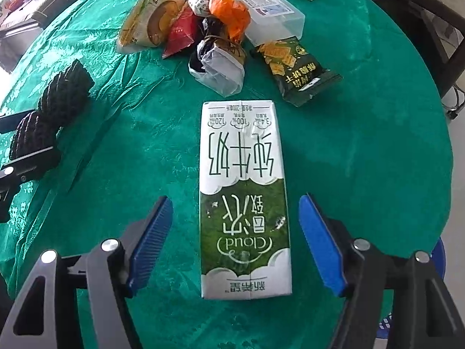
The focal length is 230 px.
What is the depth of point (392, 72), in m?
0.203
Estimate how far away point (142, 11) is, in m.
0.188
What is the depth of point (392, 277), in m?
0.058
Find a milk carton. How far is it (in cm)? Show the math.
Position in the image: (244, 195)
Endpoints: (200, 201), (286, 199)
Size in pixels = √((286 − 200)² + (201 − 199)²) = 86 px
Physical size ≈ 4.6 cm
Distance from the camera = focal length × physical size ÷ size in pixels = 230 × 4.6 ÷ 86 = 12.3 cm
